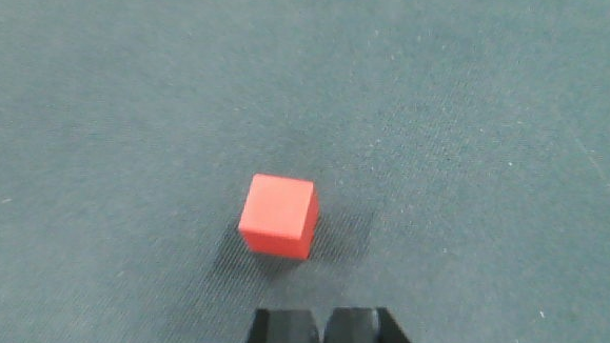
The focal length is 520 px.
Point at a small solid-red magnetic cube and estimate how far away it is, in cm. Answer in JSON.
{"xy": [279, 216], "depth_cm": 28.5}
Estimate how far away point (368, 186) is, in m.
0.329
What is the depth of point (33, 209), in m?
0.339
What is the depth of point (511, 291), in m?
0.290
